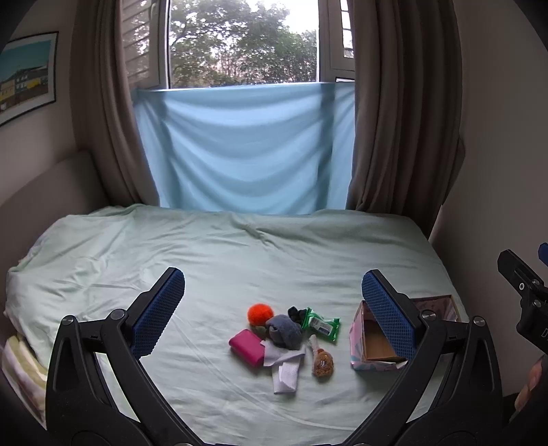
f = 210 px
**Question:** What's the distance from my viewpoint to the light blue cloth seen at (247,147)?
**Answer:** The depth is 109.4 cm.

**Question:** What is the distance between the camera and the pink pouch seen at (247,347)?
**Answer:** About 44.9 cm from the camera.

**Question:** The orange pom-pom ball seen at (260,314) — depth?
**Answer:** That's 52.0 cm.

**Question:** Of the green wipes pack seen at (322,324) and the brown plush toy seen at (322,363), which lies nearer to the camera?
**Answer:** The brown plush toy is nearer.

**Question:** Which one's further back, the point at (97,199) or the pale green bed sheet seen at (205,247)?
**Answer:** The point at (97,199) is the farther one.

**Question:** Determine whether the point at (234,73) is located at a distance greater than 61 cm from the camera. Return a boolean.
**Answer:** True

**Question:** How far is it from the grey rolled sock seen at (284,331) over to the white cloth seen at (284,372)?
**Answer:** Best guess: 10.9 cm.

